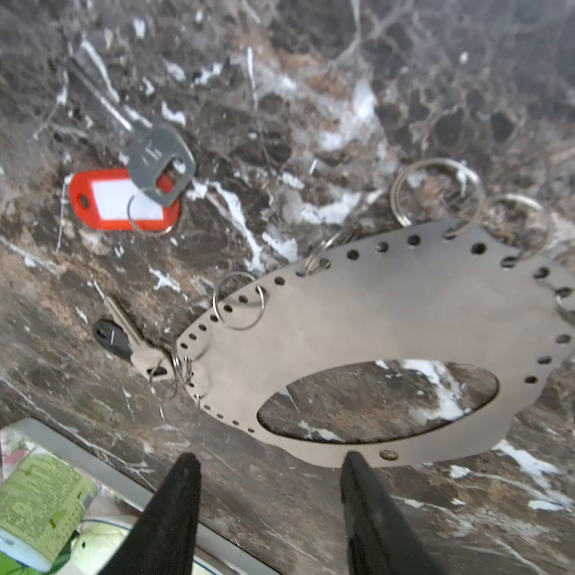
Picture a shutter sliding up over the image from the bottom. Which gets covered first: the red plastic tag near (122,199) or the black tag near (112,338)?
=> The black tag
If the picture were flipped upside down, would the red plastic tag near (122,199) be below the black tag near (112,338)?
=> Yes
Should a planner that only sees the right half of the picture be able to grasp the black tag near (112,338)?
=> No
